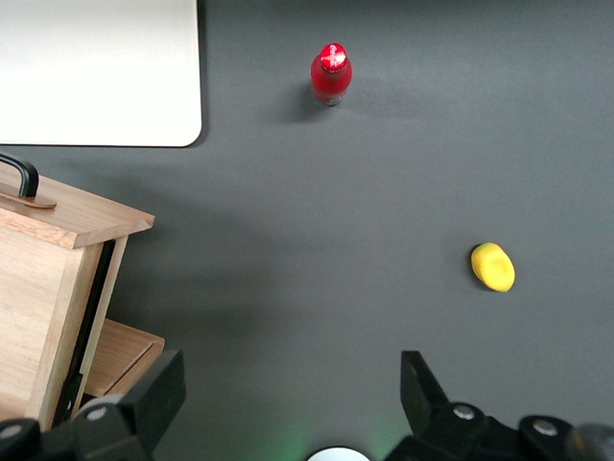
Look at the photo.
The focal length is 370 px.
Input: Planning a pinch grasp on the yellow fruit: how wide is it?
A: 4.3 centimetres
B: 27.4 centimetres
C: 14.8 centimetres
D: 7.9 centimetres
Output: D
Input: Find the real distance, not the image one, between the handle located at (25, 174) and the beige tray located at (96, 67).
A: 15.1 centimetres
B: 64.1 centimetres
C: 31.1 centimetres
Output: C
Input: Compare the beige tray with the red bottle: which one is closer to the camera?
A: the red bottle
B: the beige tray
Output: A
